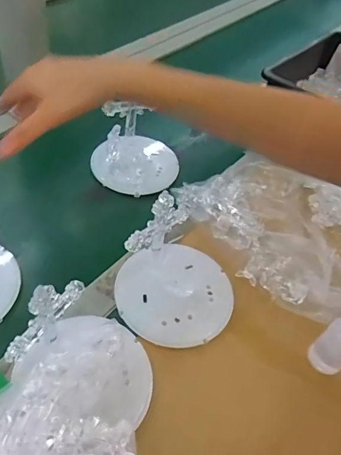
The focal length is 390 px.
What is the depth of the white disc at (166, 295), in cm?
44.0
